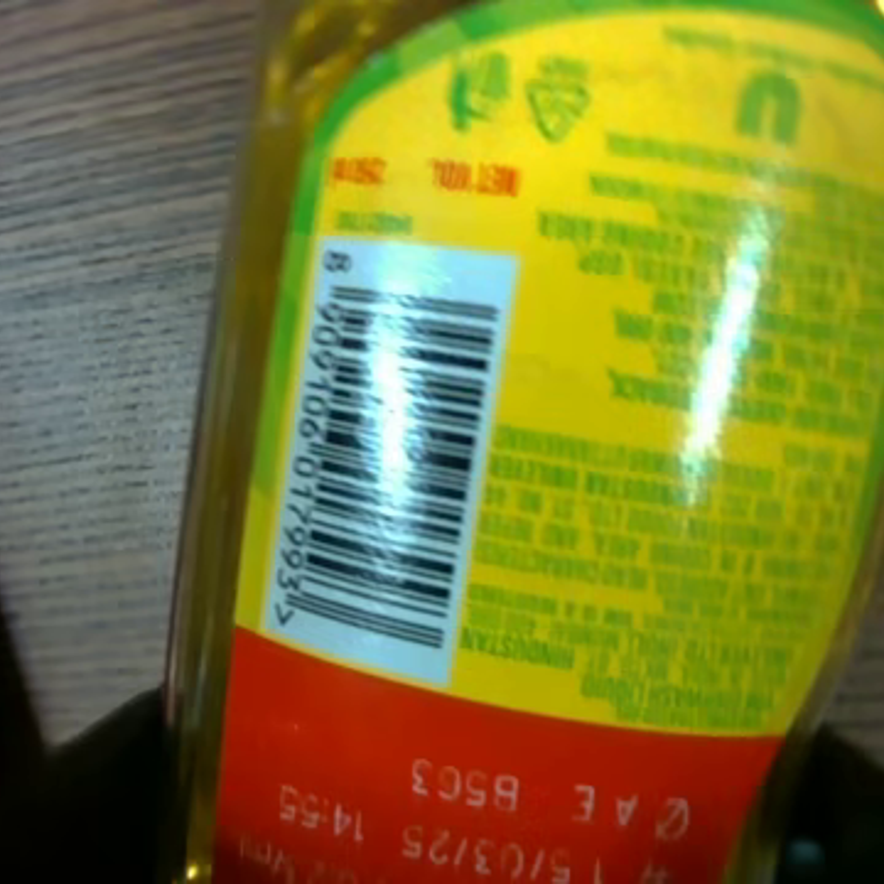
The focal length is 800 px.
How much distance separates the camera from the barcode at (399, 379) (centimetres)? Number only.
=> 6
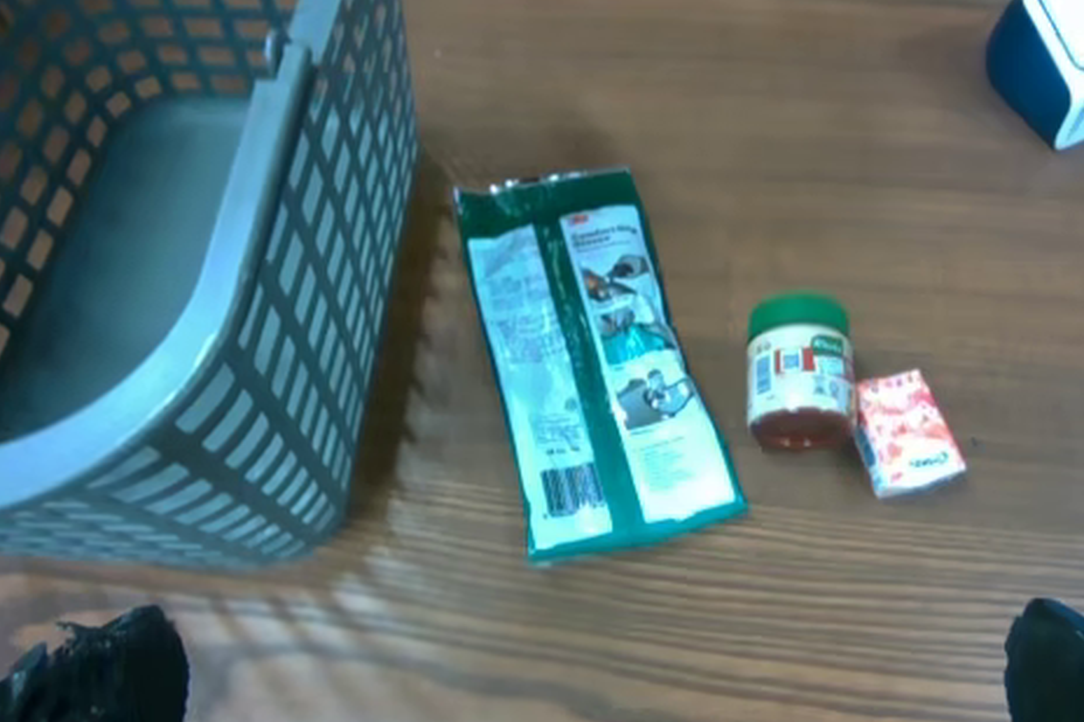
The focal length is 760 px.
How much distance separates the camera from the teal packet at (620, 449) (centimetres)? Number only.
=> 49
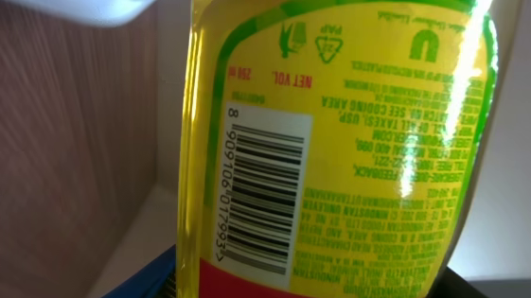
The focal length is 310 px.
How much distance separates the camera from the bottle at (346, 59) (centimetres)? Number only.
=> 5
